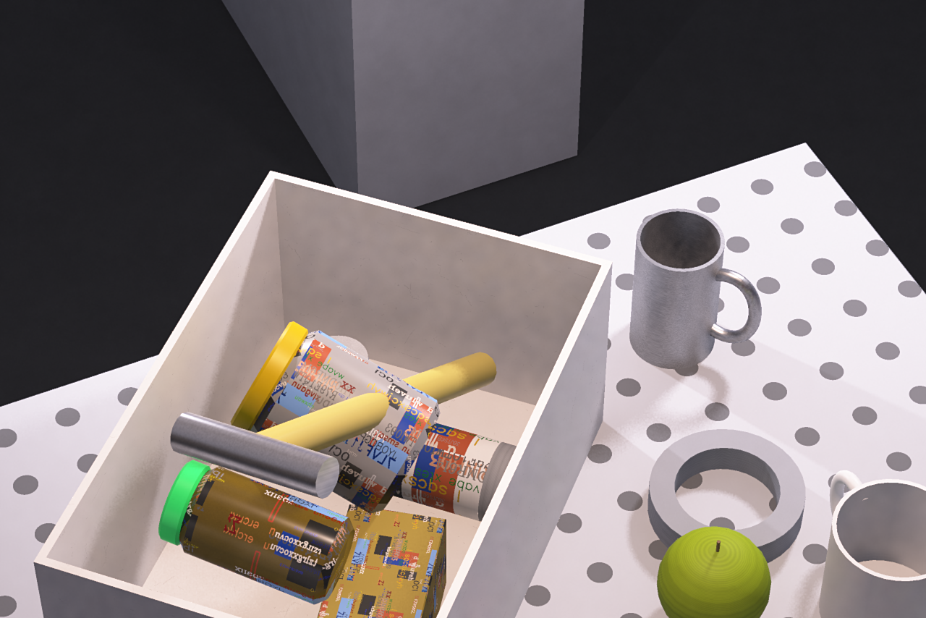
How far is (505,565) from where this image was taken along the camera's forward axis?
182.5cm

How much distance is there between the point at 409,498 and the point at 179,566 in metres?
0.171

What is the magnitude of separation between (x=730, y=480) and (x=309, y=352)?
1.162ft

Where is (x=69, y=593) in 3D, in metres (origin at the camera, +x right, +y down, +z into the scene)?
(-0.251, 0.181, 1.734)

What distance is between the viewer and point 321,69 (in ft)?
10.874

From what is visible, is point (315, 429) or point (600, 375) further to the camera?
point (600, 375)

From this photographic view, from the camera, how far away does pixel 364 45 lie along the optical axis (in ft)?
10.392

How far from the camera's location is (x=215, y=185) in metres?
3.427

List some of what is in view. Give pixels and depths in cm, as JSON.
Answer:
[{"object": "mug", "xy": [878, 544], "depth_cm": 192.2}]

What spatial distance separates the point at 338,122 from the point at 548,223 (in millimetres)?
291

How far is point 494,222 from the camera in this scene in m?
3.384

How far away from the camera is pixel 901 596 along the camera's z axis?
1.827m

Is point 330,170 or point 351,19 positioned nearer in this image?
point 351,19

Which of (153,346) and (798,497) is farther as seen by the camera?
(153,346)

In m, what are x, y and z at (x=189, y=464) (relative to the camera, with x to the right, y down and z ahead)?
(-0.181, 0.103, 1.807)

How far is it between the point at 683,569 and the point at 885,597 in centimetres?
13.7

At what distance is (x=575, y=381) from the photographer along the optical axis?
74.40 inches

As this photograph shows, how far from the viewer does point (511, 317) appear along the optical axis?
1.975m
